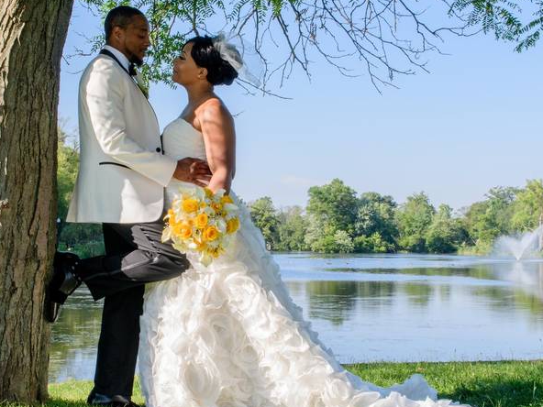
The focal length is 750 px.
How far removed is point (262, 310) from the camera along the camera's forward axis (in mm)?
3770

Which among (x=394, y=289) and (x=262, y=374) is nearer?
(x=262, y=374)

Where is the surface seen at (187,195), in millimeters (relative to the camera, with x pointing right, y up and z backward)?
(-432, 40, -3820)

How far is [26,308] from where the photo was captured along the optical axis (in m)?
3.65

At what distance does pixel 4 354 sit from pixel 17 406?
0.87 ft

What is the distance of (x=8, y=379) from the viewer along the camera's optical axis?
11.9ft

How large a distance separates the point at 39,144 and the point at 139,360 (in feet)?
4.06

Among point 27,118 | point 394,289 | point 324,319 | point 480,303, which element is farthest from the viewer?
point 394,289

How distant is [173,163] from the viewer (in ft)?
12.8

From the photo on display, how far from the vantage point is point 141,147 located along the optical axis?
153 inches

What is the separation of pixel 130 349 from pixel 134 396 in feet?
4.23

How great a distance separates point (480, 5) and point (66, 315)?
48.7 feet

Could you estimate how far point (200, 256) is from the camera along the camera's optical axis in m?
3.77

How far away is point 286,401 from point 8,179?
5.70ft

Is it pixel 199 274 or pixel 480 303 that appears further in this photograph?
pixel 480 303

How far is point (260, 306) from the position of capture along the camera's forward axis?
3.78 m

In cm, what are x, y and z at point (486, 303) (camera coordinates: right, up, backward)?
(701, -328, -2485)

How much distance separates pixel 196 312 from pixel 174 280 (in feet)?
0.74

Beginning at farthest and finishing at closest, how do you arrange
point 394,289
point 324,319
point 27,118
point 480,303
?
point 394,289, point 480,303, point 324,319, point 27,118

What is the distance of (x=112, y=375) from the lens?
13.1ft

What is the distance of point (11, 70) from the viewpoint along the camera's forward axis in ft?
11.7

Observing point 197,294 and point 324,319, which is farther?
point 324,319

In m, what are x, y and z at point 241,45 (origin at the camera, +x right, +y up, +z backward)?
(-0.17, 0.89, -4.19)
